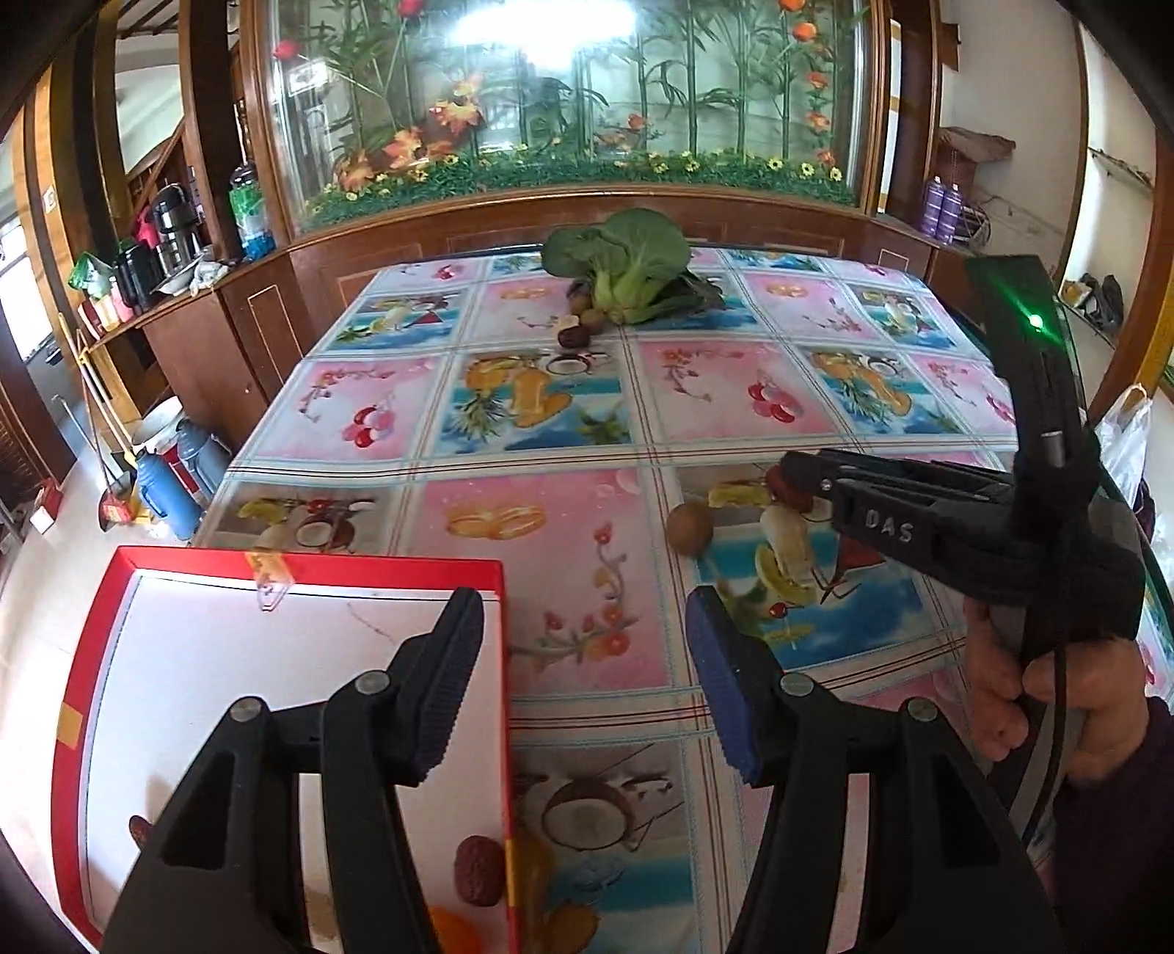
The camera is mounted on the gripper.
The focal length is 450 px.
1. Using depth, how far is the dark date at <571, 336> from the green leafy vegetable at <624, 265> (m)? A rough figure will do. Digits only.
0.08
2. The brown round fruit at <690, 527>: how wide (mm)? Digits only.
22
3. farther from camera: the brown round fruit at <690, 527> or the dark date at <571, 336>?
dark date
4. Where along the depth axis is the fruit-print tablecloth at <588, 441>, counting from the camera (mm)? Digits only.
267
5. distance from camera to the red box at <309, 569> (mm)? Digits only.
176
